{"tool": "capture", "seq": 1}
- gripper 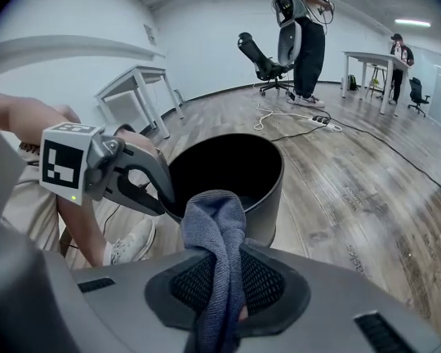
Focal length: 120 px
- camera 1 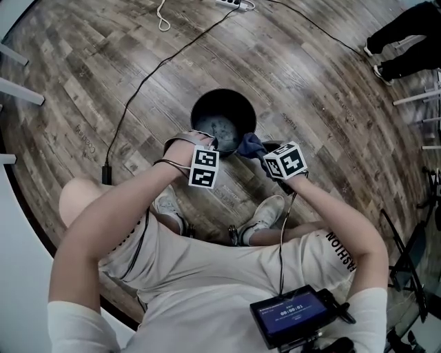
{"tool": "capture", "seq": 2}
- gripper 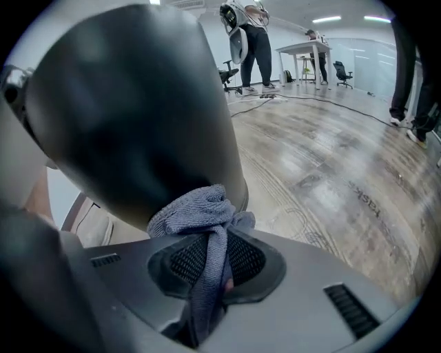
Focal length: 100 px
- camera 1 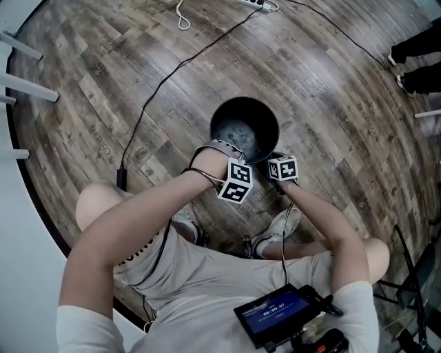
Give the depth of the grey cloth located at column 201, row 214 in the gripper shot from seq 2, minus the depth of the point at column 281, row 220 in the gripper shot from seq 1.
-26.8 centimetres.
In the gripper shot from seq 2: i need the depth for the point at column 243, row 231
7.5 centimetres.
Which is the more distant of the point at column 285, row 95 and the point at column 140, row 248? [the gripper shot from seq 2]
The point at column 285, row 95.
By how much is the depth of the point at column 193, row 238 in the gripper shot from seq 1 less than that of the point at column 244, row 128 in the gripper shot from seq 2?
34.9 centimetres.
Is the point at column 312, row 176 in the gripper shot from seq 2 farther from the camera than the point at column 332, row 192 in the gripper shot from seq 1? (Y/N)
N.
